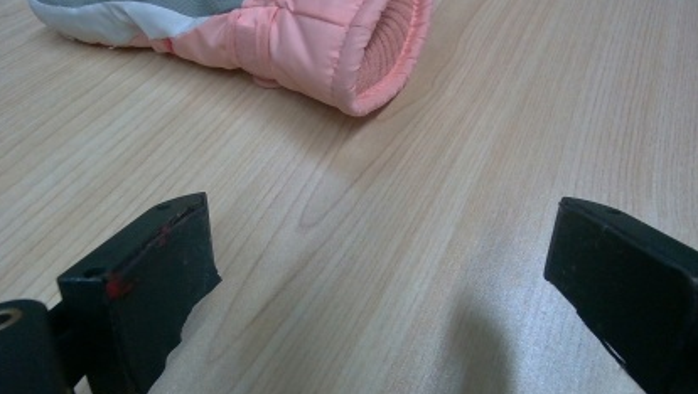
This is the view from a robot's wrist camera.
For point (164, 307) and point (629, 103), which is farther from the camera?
Point (629, 103) is deeper.

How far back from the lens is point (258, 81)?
I'd estimate 6.6 inches.

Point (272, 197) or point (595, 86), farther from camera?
Point (595, 86), by depth.

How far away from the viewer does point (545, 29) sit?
Maybe 7.6 inches.

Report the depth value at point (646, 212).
Looks like 5.2 inches.

